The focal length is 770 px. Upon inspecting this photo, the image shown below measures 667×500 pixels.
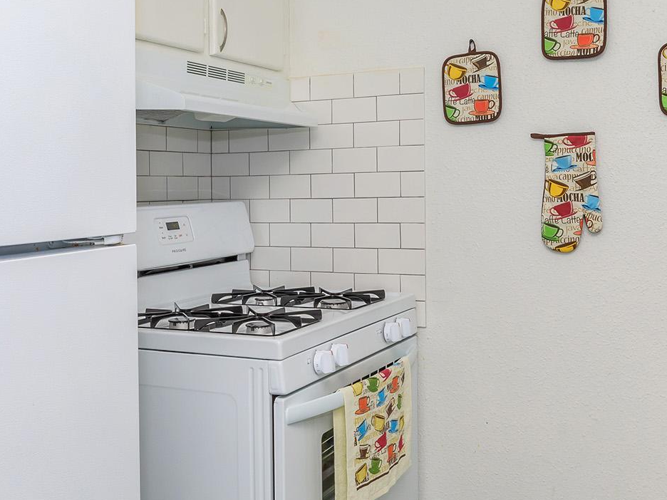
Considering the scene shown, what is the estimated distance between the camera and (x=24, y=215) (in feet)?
3.89

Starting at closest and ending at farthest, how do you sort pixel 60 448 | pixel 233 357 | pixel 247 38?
pixel 60 448
pixel 233 357
pixel 247 38

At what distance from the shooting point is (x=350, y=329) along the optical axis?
6.47ft

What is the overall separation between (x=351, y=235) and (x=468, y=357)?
0.54 m

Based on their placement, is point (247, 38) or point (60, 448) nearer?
point (60, 448)

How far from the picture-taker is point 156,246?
2262 millimetres

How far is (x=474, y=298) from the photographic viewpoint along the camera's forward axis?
7.51 feet

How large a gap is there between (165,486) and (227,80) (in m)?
1.15

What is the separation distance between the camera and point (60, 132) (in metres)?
1.24

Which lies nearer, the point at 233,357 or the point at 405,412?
the point at 233,357

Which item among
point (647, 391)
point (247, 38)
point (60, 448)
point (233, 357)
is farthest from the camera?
point (247, 38)

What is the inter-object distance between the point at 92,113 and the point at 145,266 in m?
0.96

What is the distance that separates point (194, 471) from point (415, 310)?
0.87 m

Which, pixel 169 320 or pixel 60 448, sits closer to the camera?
pixel 60 448

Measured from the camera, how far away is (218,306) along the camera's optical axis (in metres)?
2.21

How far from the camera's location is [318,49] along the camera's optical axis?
255cm

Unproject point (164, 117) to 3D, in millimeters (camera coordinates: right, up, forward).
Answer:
(-444, 363, 2198)

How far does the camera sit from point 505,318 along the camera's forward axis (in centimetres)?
224

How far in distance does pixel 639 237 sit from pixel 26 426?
157cm

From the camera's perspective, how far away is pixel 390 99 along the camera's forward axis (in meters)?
2.40

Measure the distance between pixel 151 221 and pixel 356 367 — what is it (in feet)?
2.43

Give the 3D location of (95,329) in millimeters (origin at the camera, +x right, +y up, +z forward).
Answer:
(-363, -125, 1278)

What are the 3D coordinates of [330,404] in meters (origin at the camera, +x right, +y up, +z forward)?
(0.00, -0.35, 1.80)
